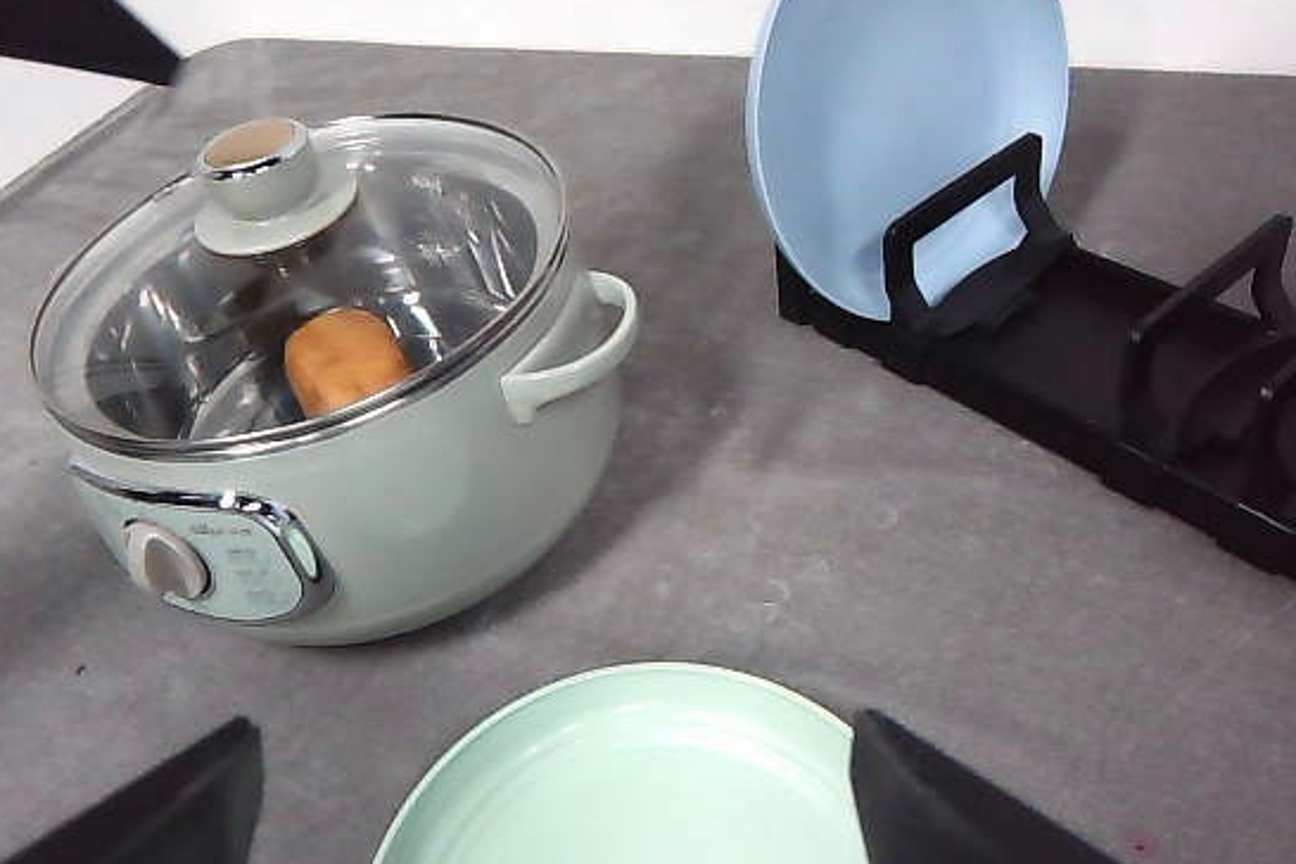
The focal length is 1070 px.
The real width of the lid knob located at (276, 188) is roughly 6 cm.
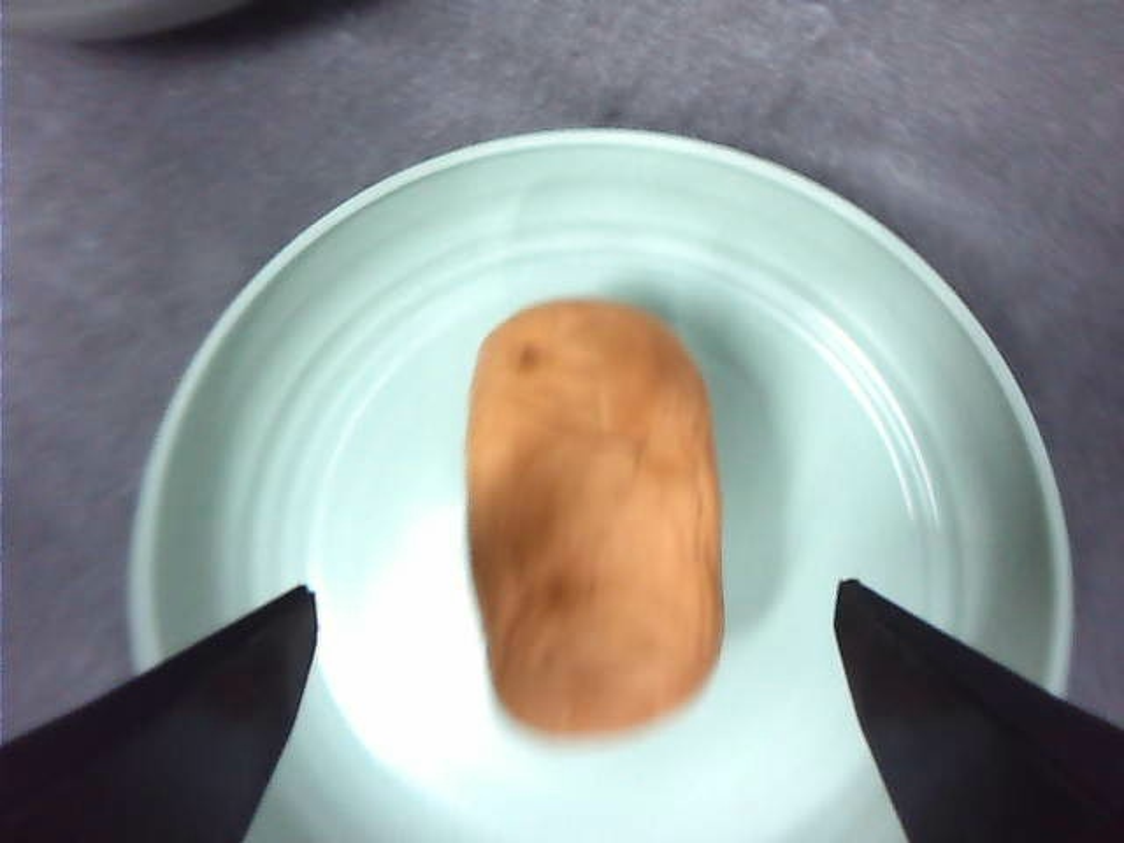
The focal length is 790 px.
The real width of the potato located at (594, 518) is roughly 5 cm.
